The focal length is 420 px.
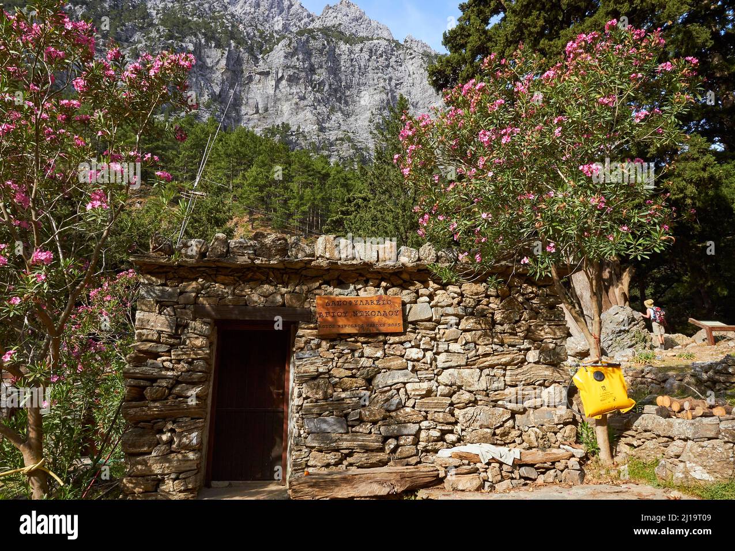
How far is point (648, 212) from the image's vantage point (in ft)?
17.4

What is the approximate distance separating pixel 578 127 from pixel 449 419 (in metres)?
4.59

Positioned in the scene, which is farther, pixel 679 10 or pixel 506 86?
pixel 679 10

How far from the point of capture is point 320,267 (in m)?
5.99

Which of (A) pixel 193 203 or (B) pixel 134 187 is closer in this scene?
(B) pixel 134 187

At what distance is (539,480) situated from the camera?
579 centimetres

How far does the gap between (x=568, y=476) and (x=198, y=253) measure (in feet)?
19.5

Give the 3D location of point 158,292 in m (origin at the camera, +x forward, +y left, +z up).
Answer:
(5.72, 2.85, -0.23)

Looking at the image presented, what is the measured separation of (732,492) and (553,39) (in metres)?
12.8

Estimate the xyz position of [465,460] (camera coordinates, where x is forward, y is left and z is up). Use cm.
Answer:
(576, -134, -253)

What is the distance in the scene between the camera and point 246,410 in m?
6.51

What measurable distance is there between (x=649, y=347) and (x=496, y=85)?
970cm

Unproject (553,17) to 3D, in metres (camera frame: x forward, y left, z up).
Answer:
(13.06, -5.75, 8.00)

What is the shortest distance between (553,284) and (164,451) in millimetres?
6080

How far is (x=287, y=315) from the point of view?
5.99 meters

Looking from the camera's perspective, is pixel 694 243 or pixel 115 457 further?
pixel 694 243

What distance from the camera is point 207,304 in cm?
583

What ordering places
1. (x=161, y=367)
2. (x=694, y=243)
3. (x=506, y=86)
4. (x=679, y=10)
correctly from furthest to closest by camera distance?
(x=694, y=243)
(x=679, y=10)
(x=506, y=86)
(x=161, y=367)

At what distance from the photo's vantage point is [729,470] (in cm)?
513

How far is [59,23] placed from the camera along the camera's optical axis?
4.92 meters

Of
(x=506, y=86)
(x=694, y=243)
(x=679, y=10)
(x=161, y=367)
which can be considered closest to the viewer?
(x=161, y=367)

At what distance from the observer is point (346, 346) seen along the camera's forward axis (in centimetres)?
603

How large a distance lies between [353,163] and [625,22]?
38.4 m
